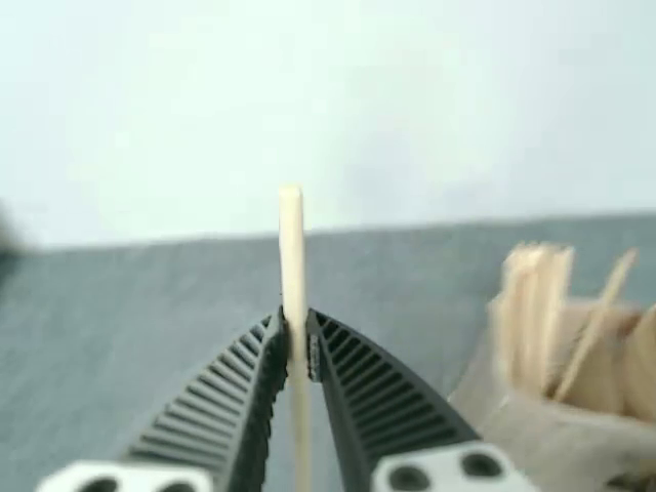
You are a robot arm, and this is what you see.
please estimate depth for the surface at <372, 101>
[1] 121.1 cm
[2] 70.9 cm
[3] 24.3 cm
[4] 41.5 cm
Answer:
4
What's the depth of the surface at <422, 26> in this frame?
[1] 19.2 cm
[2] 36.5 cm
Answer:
2
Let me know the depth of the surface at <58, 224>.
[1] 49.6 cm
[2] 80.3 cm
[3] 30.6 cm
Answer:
1
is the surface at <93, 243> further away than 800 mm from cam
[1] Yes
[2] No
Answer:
2
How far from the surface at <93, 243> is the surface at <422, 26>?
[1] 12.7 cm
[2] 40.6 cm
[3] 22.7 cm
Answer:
2
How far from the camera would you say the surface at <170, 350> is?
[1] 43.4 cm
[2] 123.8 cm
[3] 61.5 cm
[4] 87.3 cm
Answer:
1
